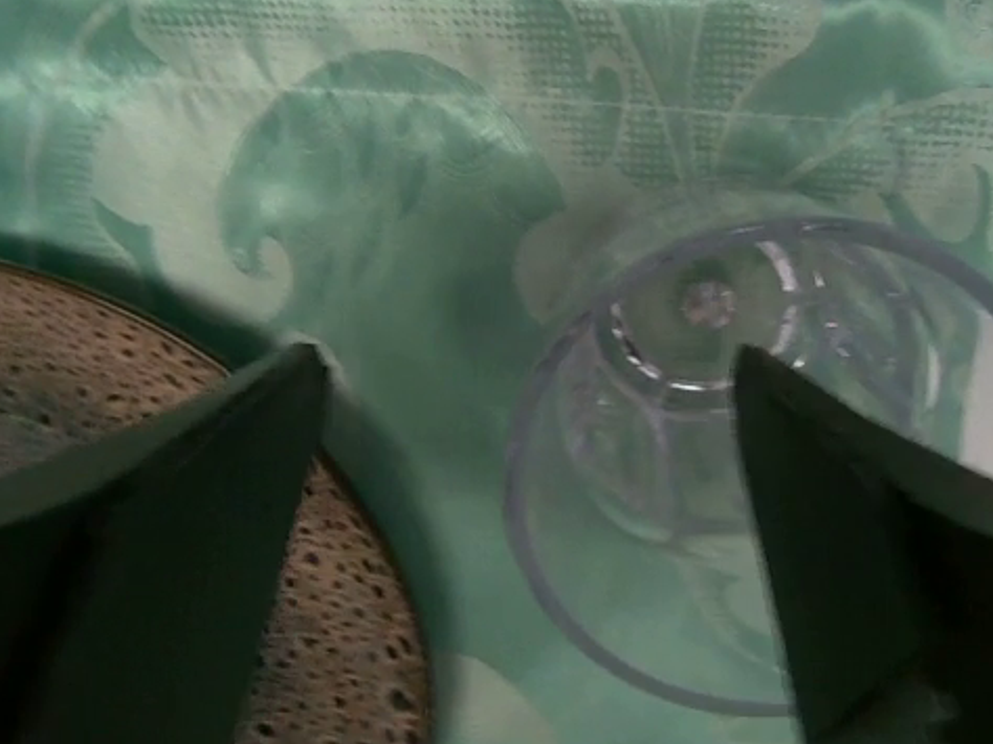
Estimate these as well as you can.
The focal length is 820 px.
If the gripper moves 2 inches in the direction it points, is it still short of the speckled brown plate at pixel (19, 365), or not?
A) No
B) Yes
A)
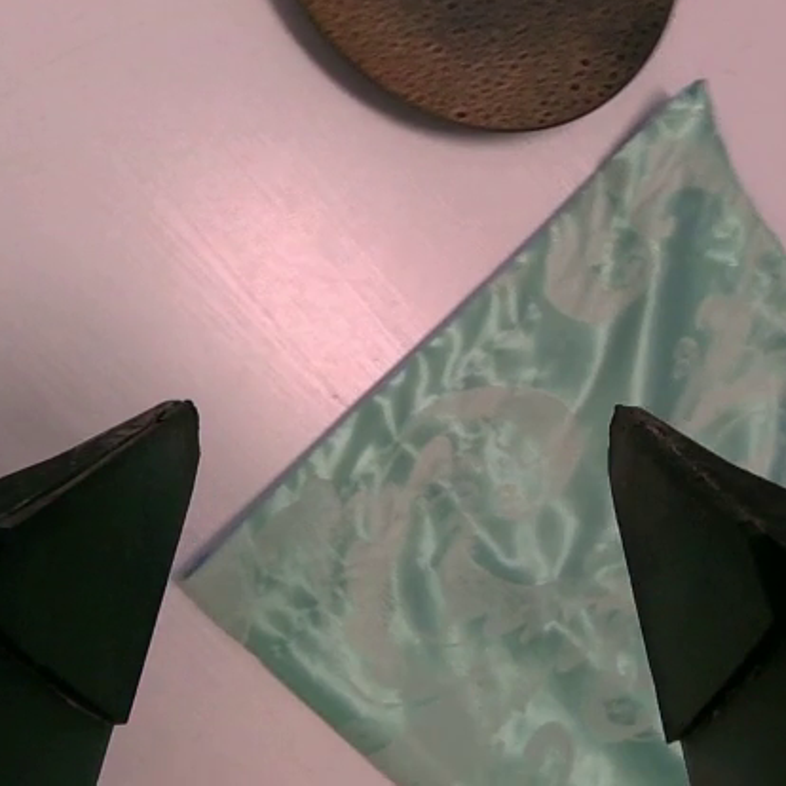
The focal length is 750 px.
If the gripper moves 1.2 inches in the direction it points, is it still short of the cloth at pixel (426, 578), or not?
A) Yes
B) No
A)
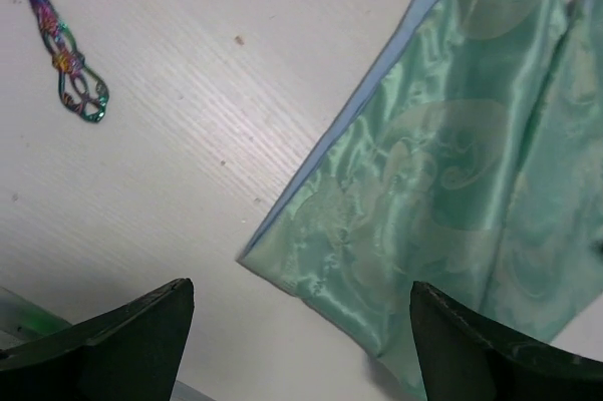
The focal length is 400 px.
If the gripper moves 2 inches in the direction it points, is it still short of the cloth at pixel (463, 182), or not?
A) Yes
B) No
A)
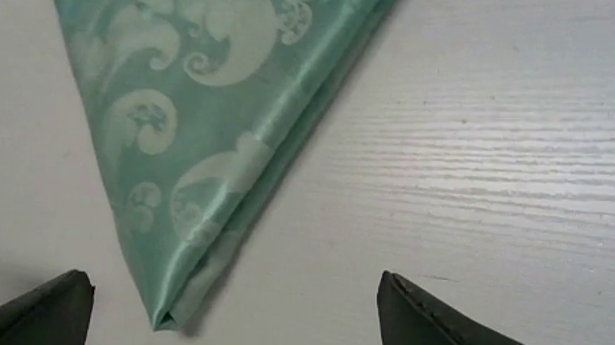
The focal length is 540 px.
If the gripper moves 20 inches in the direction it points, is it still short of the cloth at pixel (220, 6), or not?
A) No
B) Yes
A)
